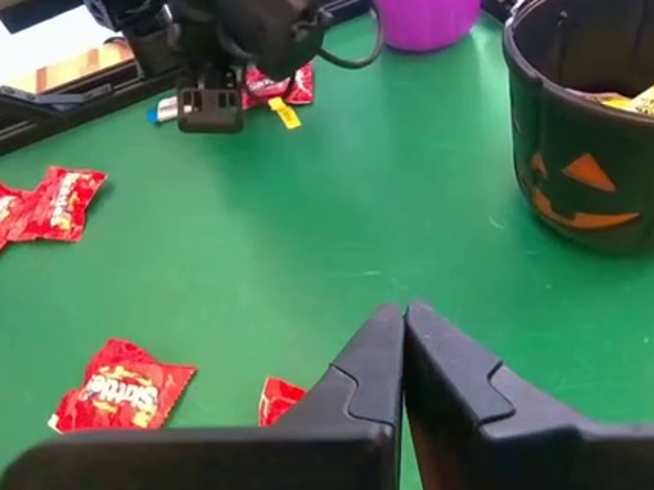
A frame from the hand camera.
Of the spot at 244,199 and the spot at 236,32, the one nearer the lens is the spot at 236,32.
The distance between the lens and the spot at 5,329 is 41.6 centimeters.
The spot at 118,16 appears at a camera distance of 51.0 centimeters.
Along the optical axis, the spot at 357,19 is offset behind the spot at 150,270 by 18.6 centimeters.
The distance between the lens and the spot at 71,385 is 36.8 centimeters.
The 3D distance between the spot at 118,16 and the spot at 71,385 comes to 36.3 centimeters.
